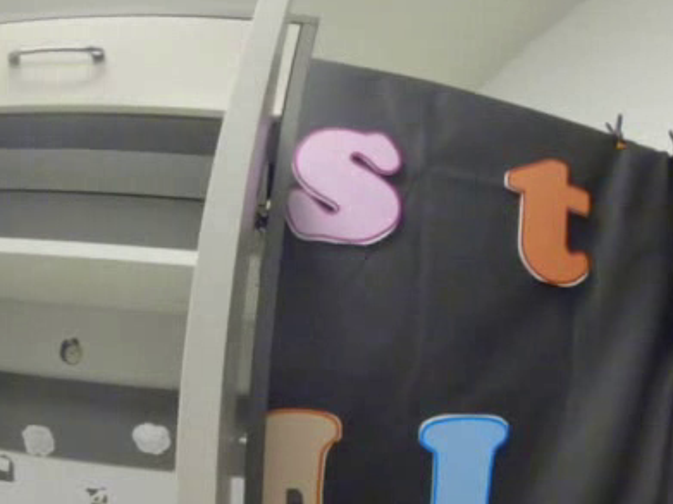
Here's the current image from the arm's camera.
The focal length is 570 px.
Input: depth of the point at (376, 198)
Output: Depth: 939 millimeters.
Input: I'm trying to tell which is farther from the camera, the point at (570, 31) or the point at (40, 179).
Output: The point at (570, 31) sits farther back.
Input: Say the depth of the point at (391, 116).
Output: The depth is 1018 millimeters.
